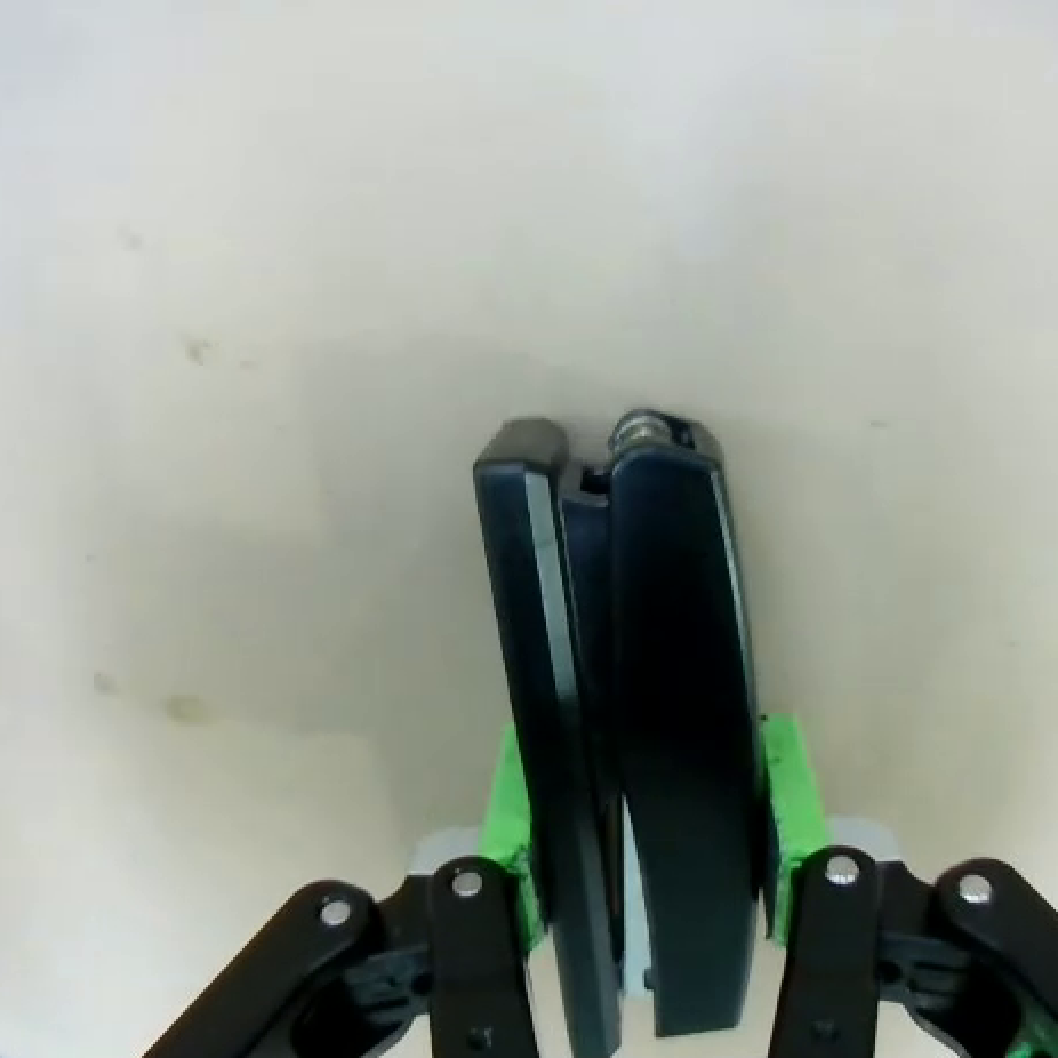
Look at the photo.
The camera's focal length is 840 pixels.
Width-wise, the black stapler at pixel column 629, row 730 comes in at thirty-five millimetres.
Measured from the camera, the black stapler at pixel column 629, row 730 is one hundred twenty-one millimetres away.
